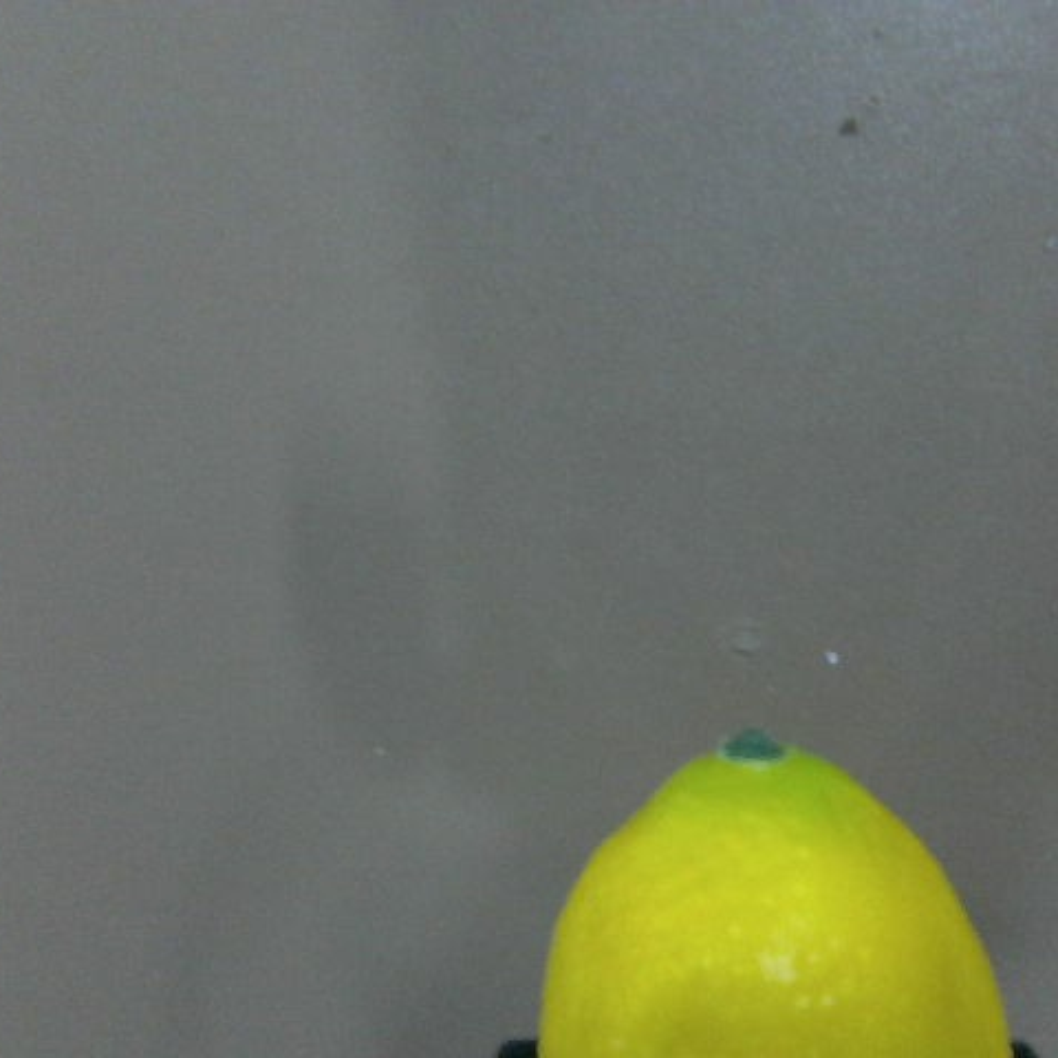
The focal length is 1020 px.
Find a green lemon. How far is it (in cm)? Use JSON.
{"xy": [763, 915], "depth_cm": 12.9}
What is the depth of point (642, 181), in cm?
17.5
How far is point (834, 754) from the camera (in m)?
0.181
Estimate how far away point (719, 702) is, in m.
0.182
